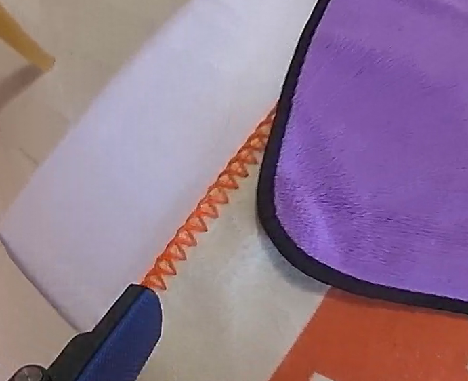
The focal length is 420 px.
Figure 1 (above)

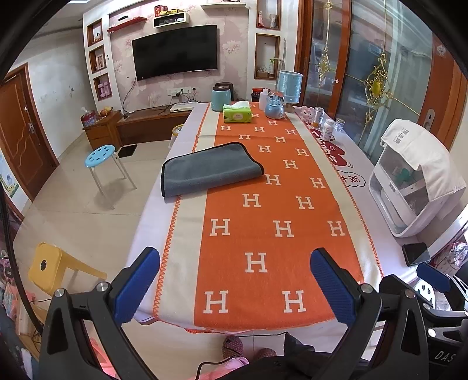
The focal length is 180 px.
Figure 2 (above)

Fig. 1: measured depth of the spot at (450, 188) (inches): 8
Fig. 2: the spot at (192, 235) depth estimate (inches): 16
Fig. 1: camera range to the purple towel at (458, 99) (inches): 9
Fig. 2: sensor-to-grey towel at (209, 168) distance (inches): 21
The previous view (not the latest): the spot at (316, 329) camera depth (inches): 8
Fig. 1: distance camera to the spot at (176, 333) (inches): 8
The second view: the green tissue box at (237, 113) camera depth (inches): 30
